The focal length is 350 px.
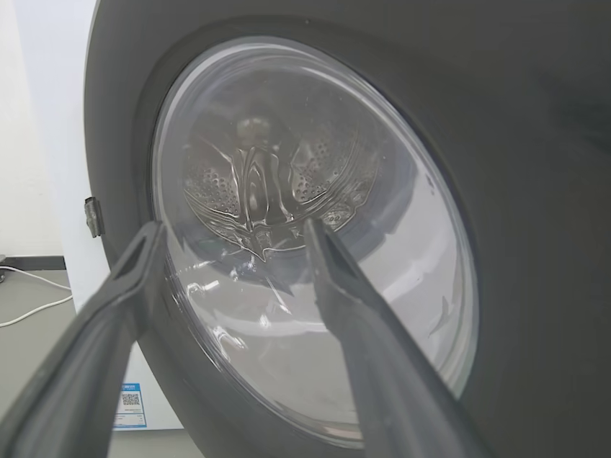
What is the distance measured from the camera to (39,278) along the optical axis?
0.978 metres

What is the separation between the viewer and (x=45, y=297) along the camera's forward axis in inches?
35.75

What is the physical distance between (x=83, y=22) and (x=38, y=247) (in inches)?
37.02

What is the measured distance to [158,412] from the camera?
57.5cm

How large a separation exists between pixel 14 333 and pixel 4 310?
0.122m

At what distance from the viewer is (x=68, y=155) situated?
368mm

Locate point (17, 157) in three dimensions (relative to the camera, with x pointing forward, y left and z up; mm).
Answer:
(858, 800, 198)

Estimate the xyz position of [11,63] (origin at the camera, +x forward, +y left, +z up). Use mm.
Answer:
(754, 736, 420)

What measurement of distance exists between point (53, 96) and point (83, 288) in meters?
0.253

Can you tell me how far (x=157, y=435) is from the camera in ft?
1.996

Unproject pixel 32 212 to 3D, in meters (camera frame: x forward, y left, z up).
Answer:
(0.934, 0.812, 0.045)

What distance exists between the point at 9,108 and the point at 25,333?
59.2 cm

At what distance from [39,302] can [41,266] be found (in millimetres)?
177

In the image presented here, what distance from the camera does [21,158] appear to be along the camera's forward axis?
2.821ft

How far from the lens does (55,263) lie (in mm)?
1016

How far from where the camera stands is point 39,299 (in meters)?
0.900

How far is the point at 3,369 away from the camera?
689 millimetres
